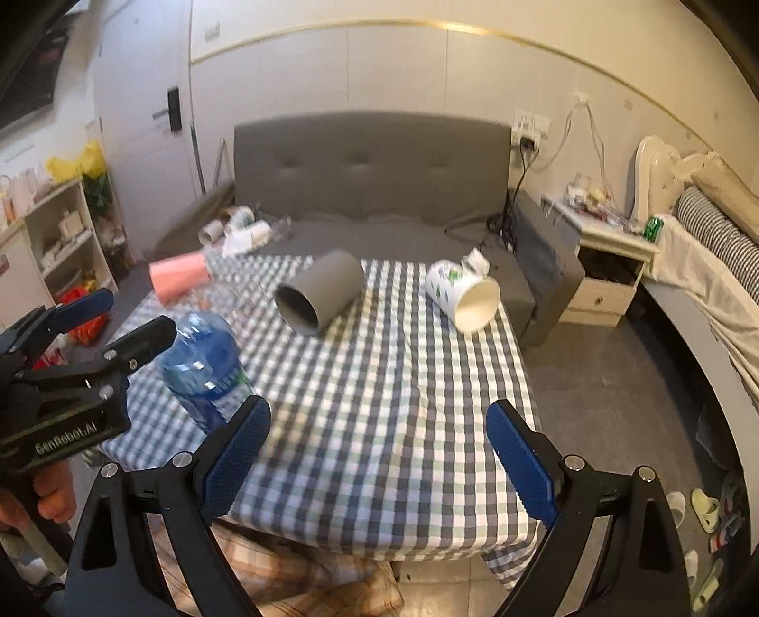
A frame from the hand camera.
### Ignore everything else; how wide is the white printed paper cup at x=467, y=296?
61 mm

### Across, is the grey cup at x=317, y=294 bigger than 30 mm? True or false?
true

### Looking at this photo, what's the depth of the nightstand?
991 mm

